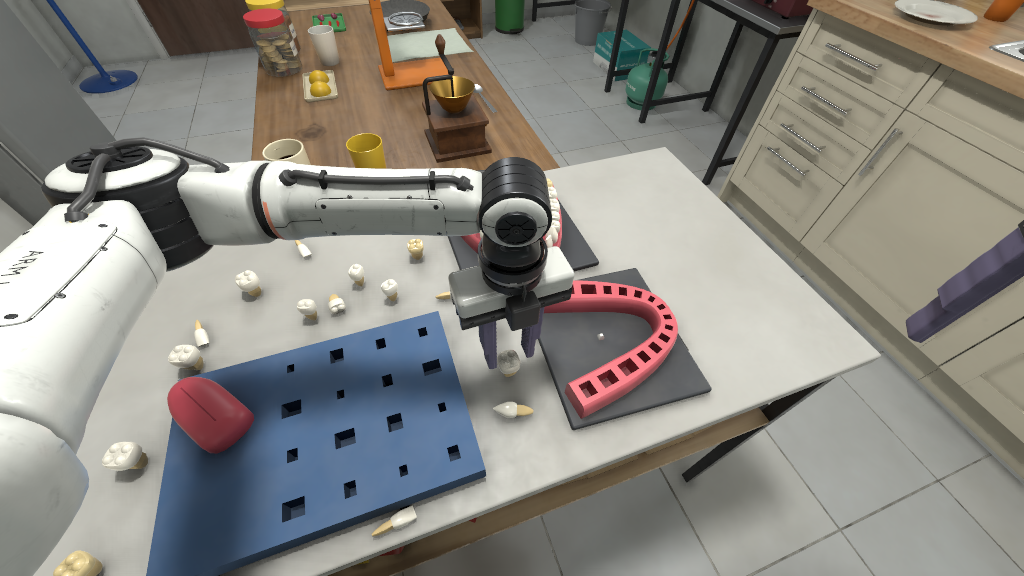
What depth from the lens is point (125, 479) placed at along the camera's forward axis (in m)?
0.506

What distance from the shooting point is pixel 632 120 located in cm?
259.2

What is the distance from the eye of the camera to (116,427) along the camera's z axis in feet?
1.790

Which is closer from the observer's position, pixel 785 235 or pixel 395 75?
pixel 395 75

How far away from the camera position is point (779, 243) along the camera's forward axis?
6.132 ft

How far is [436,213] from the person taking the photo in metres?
0.334

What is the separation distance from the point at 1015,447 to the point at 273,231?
205.1 centimetres

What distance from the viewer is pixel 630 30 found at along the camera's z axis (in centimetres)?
327.2

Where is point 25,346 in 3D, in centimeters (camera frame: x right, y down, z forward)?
(-21.2, 2.6, 17.8)

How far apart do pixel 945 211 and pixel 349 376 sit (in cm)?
171.0

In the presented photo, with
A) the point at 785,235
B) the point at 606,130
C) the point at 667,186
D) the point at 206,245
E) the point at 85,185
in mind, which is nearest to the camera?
the point at 85,185

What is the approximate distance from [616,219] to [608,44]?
2.635m

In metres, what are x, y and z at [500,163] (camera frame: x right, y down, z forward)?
(-0.010, -0.106, 0.348)

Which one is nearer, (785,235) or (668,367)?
(668,367)

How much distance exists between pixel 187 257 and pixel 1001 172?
1.773m

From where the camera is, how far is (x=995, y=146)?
1.094 m

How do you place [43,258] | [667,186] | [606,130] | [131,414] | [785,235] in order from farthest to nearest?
1. [606,130]
2. [785,235]
3. [667,186]
4. [131,414]
5. [43,258]

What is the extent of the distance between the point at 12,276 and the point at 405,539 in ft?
1.374

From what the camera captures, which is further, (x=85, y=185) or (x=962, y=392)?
(x=962, y=392)

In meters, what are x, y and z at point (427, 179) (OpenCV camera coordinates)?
(-0.067, -0.085, 0.322)

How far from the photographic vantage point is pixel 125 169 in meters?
0.290

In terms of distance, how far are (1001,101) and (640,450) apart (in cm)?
140.6

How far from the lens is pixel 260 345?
628 millimetres
